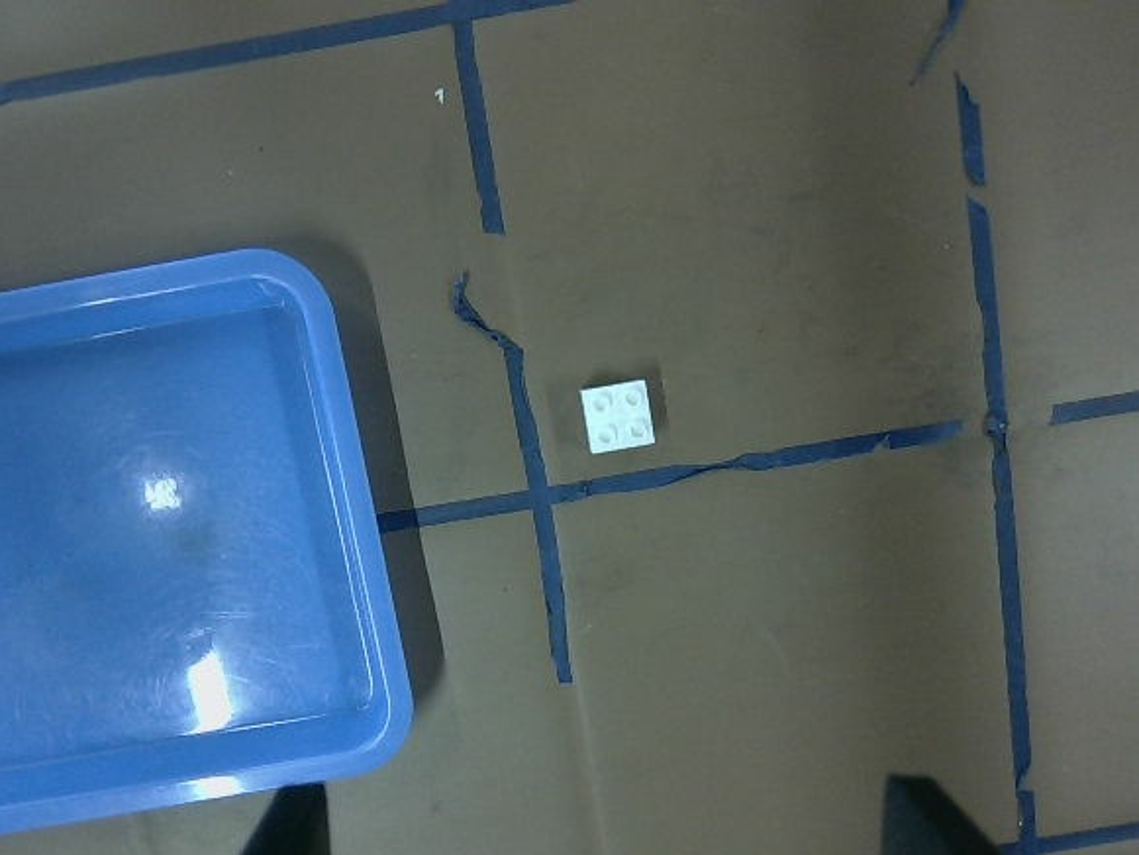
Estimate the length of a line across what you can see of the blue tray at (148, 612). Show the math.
Real size ≈ 26.4 cm
Edge pixels: (77, 282), (162, 804)
Size in the image = √((162 - 77)² + (804 - 282)²) = 529 px
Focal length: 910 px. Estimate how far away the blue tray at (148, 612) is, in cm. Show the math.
Distance from the camera = focal length · real size / size in the image = 910 · 26.4 / 529 = 45.4 cm
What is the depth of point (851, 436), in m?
0.47
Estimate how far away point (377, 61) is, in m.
0.44
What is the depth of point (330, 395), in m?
0.43
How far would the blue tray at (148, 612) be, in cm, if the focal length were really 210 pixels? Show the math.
Distance from the camera = focal length · real size / size in the image = 210 · 26.4 / 529 = 10.5 cm
